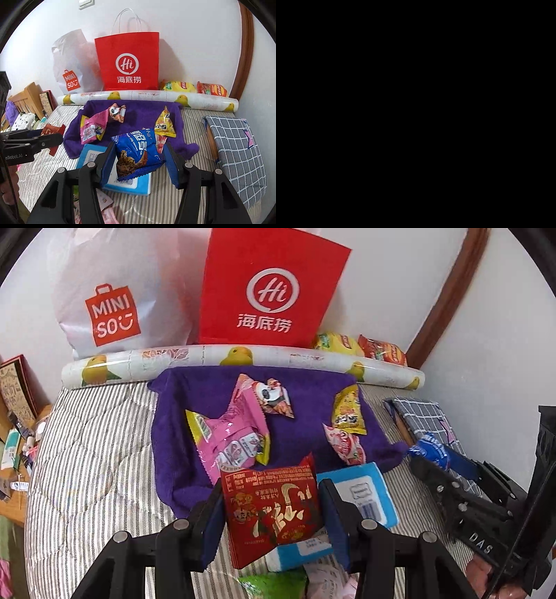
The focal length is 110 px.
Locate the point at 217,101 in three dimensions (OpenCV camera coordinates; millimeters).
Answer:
(308, -62, 340)

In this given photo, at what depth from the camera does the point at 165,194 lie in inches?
7.15

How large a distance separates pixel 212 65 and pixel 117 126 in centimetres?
51.2

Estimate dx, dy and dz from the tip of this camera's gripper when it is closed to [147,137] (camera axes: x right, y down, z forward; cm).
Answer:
(0.7, -1.4, -1.4)

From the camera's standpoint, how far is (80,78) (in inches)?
14.32

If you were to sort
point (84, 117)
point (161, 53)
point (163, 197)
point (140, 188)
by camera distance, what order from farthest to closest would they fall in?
point (161, 53) → point (84, 117) → point (163, 197) → point (140, 188)

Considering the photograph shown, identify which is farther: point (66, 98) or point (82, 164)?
point (66, 98)

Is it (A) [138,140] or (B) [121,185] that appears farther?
(B) [121,185]

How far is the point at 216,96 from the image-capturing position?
0.346 meters

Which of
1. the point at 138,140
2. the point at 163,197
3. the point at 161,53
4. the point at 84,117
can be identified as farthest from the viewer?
the point at 161,53

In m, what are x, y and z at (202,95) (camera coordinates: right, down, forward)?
(0.238, -0.083, 0.349)

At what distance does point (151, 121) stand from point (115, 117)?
0.115 meters

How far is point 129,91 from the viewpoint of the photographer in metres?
0.375

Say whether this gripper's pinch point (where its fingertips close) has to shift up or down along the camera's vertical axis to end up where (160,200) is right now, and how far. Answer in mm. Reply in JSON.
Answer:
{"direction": "down", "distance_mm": 141}

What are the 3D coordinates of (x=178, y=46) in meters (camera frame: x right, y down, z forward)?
(0.169, -0.309, 0.365)

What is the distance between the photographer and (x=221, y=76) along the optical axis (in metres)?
0.408

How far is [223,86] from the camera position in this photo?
0.405 meters

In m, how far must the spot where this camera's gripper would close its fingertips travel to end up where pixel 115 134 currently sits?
0.191

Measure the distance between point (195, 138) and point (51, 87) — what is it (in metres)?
0.929

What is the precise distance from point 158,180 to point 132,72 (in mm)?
351

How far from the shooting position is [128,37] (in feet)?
0.891

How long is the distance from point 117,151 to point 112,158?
0.014 metres

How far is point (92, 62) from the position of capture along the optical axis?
36.8 cm

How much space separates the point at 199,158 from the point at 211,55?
45.5cm

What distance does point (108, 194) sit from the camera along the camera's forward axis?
7.25 inches

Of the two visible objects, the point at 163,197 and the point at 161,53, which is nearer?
the point at 163,197

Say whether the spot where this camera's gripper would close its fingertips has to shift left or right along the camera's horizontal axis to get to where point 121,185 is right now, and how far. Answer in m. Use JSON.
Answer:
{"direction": "left", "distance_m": 0.034}
